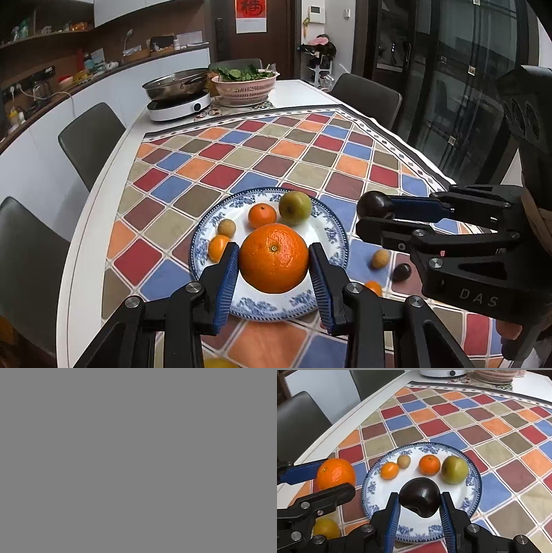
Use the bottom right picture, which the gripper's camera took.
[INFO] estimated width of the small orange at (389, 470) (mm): 36
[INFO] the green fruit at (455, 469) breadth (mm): 48
